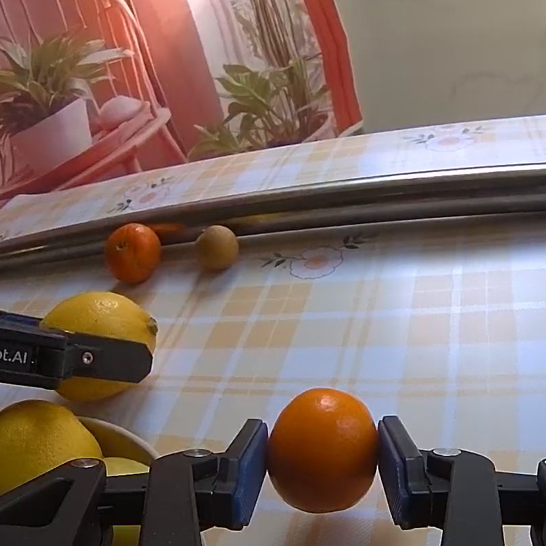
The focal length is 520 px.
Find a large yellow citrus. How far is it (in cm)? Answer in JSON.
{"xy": [30, 438], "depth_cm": 16.4}
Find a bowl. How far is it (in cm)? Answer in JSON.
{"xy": [114, 441], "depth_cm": 18.9}
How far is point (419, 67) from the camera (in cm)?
121.2
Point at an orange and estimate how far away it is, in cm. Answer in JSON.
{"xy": [320, 457], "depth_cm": 12.7}
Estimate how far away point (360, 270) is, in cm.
27.6
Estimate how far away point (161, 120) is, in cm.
85.0
